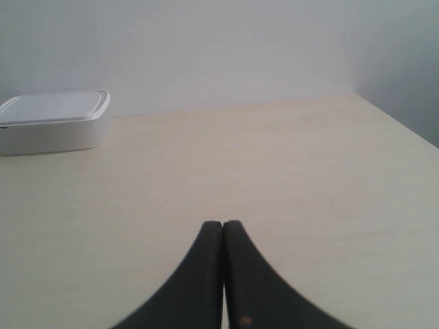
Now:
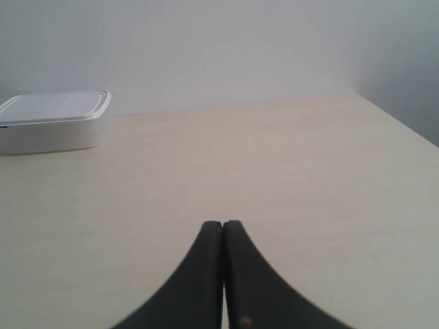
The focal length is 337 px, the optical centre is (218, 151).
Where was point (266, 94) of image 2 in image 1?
[265, 94]
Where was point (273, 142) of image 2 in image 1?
[272, 143]
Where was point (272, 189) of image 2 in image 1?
[272, 189]
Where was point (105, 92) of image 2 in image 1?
[105, 92]
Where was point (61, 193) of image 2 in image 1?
[61, 194]
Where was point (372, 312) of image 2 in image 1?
[372, 312]
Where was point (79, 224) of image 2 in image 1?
[79, 224]
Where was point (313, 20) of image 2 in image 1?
[312, 21]
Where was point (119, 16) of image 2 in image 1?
[118, 17]
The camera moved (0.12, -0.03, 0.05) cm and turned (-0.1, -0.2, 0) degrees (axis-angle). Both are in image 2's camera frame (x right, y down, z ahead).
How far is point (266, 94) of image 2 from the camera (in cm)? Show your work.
Match in image 1: (265, 94)
Lens distortion: small
Corrected for the turn = (265, 94) rotated by (0.1, 0.2, 0) degrees = (266, 93)
Shift in y = 93 − 94 = -1 px, too small to triangulate
Depth ≈ 71.0 cm
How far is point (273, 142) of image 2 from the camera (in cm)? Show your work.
Match in image 1: (272, 143)
Lens distortion: small
Corrected for the turn = (272, 143) rotated by (0.1, 0.2, 0) degrees = (273, 142)
Shift in x = 273 − 273 = 0 px, too small to triangulate
Depth ≈ 56.5 cm
